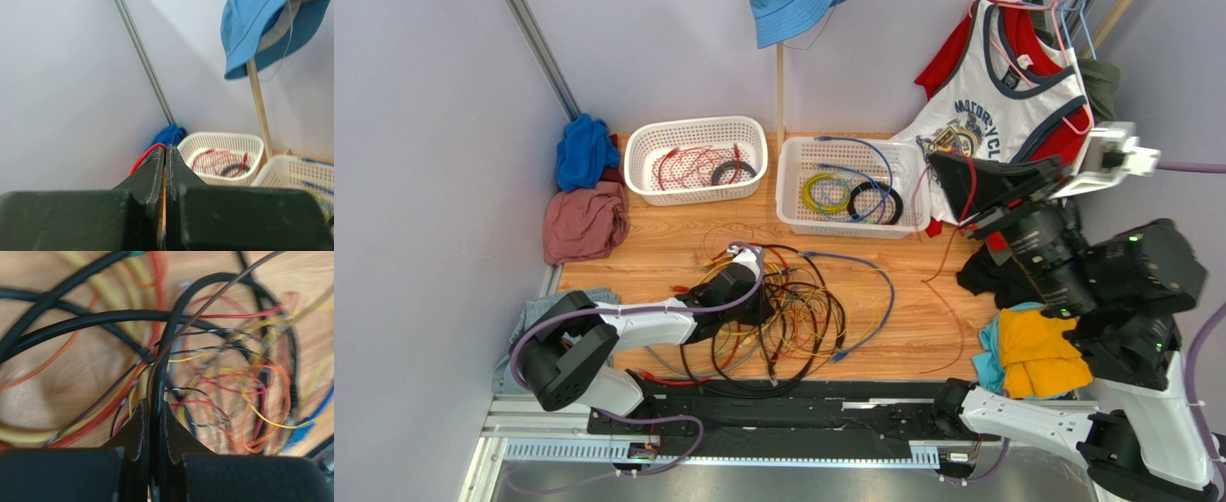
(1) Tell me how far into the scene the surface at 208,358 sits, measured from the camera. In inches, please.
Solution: 7.2 inches
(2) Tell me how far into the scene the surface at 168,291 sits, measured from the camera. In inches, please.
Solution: 6.2 inches
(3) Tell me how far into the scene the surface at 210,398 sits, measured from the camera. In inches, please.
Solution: 7.3 inches
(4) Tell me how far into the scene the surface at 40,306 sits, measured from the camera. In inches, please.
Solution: 4.4 inches
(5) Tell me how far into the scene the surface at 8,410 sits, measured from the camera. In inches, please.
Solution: 4.8 inches
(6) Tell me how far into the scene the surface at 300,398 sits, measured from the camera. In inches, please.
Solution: 9.6 inches
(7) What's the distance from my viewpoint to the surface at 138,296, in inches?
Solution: 5.8 inches
